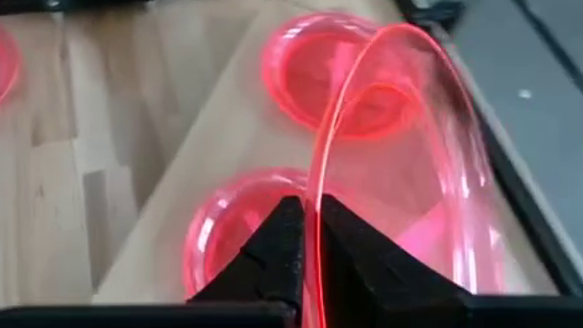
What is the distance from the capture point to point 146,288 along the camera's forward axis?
325 millimetres

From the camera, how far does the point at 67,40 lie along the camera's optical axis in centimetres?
47.1

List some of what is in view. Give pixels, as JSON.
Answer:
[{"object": "plate", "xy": [418, 153]}]

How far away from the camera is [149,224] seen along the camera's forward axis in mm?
347

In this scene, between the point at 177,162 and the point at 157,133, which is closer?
the point at 177,162

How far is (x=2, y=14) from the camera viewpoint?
47.0 centimetres

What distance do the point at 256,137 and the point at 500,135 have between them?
27.8 centimetres

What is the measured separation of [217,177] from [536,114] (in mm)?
1727

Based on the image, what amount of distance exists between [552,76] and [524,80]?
142 mm

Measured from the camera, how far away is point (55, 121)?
425 millimetres

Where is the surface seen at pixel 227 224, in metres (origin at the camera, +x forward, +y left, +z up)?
(0.351, 0.052, -0.048)

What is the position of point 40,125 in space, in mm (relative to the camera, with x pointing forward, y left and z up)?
(420, 252, 39)

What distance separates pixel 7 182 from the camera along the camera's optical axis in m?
0.39

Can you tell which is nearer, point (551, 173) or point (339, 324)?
point (339, 324)

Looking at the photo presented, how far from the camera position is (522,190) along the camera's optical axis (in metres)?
0.47

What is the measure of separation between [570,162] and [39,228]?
1.80m

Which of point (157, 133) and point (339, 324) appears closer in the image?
point (339, 324)

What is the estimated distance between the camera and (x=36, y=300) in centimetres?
35.0
